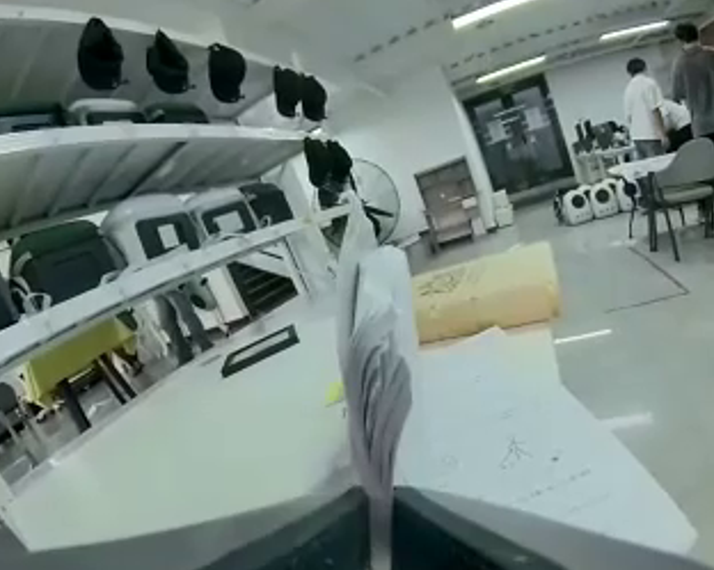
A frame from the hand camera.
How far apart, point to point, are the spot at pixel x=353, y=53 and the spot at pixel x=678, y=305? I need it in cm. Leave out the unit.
418
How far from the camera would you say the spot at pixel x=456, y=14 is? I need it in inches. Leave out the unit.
134
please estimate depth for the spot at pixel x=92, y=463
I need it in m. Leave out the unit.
0.44
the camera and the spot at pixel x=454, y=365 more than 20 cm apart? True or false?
True
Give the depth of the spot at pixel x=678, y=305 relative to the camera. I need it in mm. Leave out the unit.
1402
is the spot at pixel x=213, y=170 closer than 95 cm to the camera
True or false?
False
